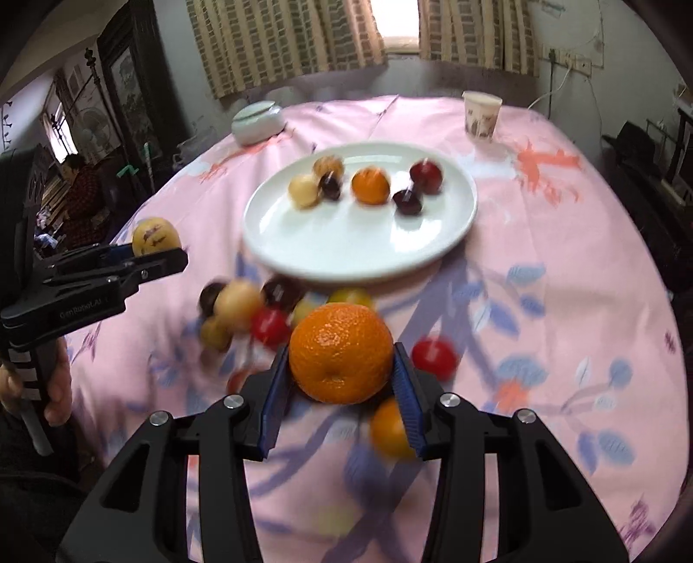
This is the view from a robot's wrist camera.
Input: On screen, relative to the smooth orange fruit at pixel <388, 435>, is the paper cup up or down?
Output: Up.
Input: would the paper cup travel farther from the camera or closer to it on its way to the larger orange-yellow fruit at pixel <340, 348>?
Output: Closer.
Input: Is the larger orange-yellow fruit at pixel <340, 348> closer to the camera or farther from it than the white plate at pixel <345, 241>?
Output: Closer.
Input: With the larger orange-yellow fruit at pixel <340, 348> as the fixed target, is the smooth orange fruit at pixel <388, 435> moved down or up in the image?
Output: Up.
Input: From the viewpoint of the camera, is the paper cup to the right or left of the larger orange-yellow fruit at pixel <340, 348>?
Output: Right.
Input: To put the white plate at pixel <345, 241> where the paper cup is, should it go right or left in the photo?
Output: Right.
